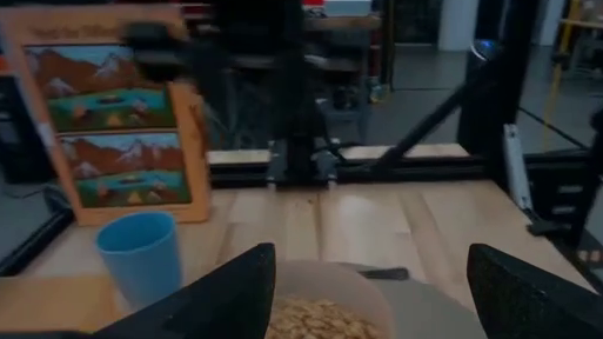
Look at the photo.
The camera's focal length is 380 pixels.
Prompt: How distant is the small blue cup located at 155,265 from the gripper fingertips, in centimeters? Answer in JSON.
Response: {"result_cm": 33.8}

